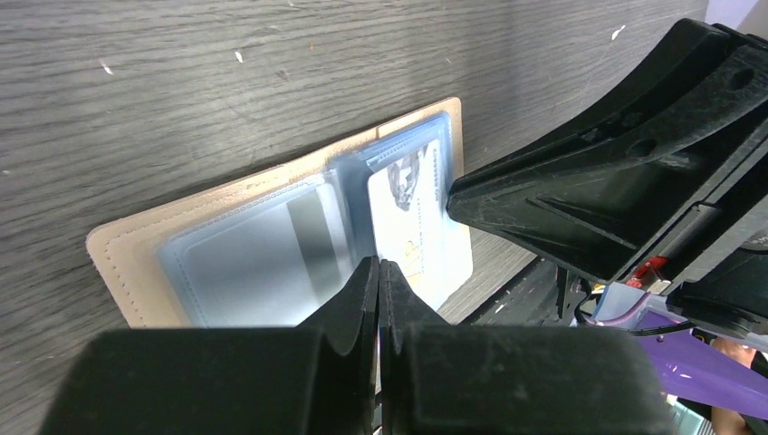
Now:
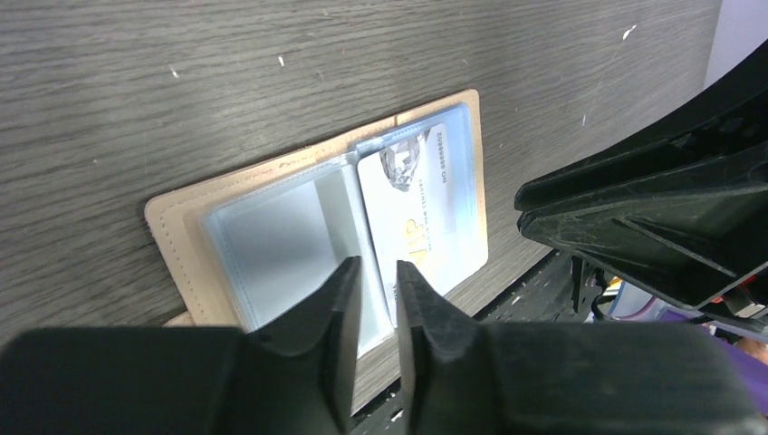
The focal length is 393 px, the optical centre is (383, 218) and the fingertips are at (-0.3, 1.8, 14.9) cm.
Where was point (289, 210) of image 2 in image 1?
[256, 234]
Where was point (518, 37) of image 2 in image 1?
[505, 35]
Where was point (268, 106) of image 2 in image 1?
[224, 108]
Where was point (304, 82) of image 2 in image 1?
[267, 80]
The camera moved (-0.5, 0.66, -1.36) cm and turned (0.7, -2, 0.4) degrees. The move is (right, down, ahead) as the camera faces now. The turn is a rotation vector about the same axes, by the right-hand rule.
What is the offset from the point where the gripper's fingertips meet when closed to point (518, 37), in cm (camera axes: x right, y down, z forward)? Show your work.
Match in image 1: (505, 35)
Lens distortion: small
Corrected for the turn = (505, 35) rotated by (-0.7, 2, -0.4) degrees = (518, 38)
Parallax in y = 38 - 37 = 1 px, too small to triangulate
Depth ≈ 21.8 cm
Right of the camera = (x - centre x) * depth / focal length = (518 - 383) * 21.8 / 393 = 7.5 cm
Down from the camera = (y - centre y) * depth / focal length = (37 - 218) * 21.8 / 393 = -10.0 cm
Offset = (right, down, depth) - fingertips = (7.5, -10.0, 21.8) - (-0.3, 1.8, 14.9) = (7.8, -11.8, 6.9) cm
Between the fingers? no
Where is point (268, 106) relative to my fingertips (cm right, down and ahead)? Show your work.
Match in image 1: (224, 108)
Lens distortion: small
Corrected for the turn = (224, 108) rotated by (-0.7, 2, -0.4) degrees = (240, 116)
Parallax in x = 240 - 268 = -28 px
Pixels from centre = 240 - 383 = -143 px
Depth = (focal length * move right - pixels from centre * move ahead) / parallax = (393 * (-0.5) - (-143) * (-1.36)) / (-28) = (-196.5 - 194.48) / (-28) = -390.98 / (-28) = 14.0 cm
Right of the camera = (x - centre x) * depth / focal length = (268 - 383) * 14.0 / 393 = -4.1 cm
Down from the camera = (y - centre y) * depth / focal length = (106 - 218) * 14.0 / 393 = -4.0 cm
Offset = (right, down, depth) - fingertips = (-4.1, -4.0, 14.0) - (-0.3, 1.8, 14.9) = (-3.8, -5.8, -0.9) cm
Between the fingers? no
